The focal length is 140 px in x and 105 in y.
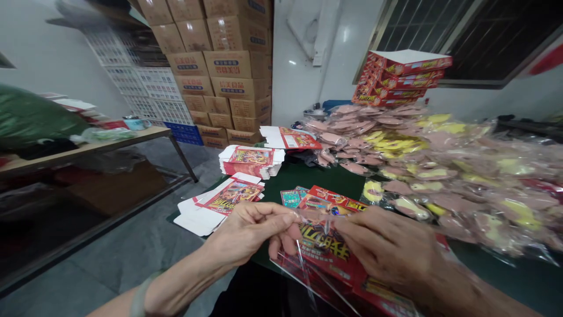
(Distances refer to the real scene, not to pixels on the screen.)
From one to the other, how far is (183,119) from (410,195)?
2706 mm

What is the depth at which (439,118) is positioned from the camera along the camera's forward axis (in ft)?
1.850

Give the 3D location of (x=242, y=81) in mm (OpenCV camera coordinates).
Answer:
(-346, -1008, 1370)

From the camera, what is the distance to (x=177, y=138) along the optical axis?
2.692m

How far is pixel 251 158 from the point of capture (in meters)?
0.502

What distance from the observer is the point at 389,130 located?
63.3 centimetres

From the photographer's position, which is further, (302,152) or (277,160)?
(302,152)

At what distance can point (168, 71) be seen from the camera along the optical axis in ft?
5.167

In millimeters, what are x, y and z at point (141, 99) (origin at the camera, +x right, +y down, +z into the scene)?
(-2106, -1232, 2159)

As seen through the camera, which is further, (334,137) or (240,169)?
(334,137)

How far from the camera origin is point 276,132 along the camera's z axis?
2.563 feet

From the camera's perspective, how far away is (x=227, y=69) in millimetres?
1320

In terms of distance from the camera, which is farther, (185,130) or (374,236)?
(185,130)

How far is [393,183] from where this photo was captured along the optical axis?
1.599ft

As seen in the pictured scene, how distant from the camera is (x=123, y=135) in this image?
81.1 cm

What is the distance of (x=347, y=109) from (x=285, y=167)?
1.558ft

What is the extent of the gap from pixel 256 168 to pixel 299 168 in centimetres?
21.4

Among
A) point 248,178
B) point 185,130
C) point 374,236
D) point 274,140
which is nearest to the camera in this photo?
point 374,236

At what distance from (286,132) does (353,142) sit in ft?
1.155

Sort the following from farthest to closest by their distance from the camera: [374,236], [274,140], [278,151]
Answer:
[274,140] > [278,151] > [374,236]

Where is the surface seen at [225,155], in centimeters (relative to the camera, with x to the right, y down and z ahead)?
(-19.3, -1.9, 52.0)

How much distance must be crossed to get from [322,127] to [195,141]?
7.908 ft

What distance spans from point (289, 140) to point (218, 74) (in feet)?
4.506
